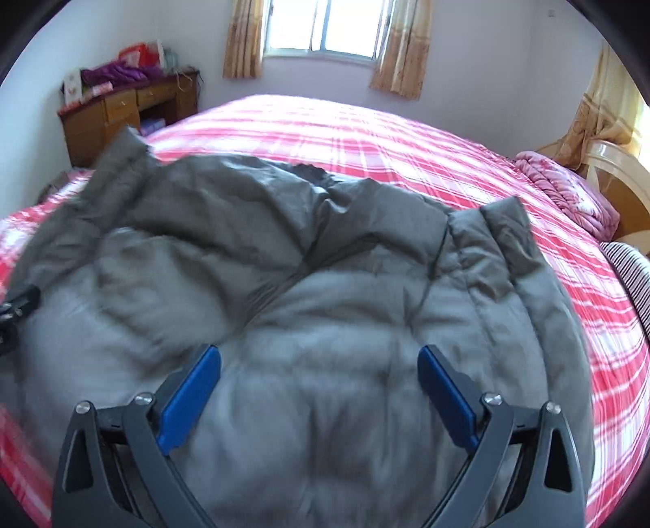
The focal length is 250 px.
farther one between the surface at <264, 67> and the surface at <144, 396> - The surface at <264, 67>.
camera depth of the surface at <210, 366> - 9 centimeters.
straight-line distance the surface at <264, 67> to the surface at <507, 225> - 225 centimeters.
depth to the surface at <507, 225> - 15 centimeters.
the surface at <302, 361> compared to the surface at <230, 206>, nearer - The surface at <302, 361>.
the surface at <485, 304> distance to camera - 13 centimeters.
